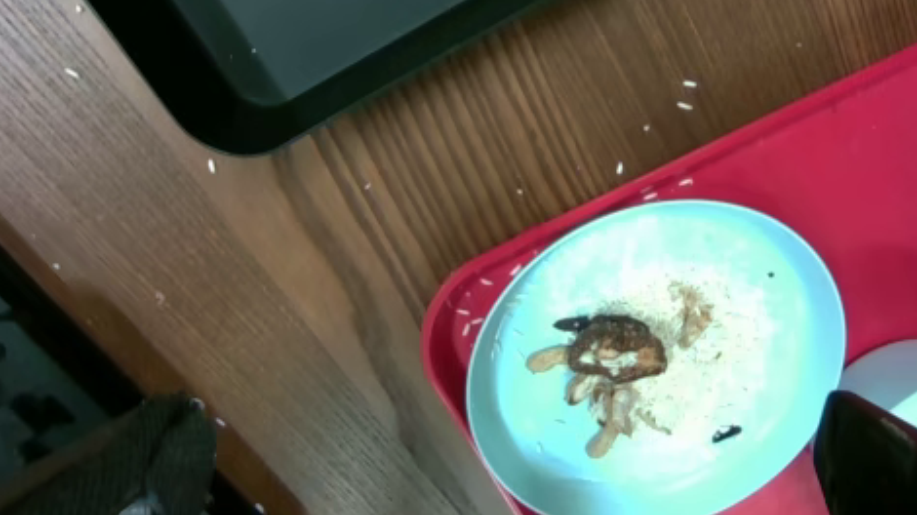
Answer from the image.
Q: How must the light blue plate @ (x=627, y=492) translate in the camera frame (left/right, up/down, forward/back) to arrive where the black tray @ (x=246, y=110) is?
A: Left 16.5 cm, then up 19.0 cm, then back 8.5 cm.
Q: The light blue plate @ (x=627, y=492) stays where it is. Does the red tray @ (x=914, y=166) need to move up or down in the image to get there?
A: Down.
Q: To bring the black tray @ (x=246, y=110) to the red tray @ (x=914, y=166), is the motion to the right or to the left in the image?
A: Right.
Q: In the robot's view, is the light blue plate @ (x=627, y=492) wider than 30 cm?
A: No.
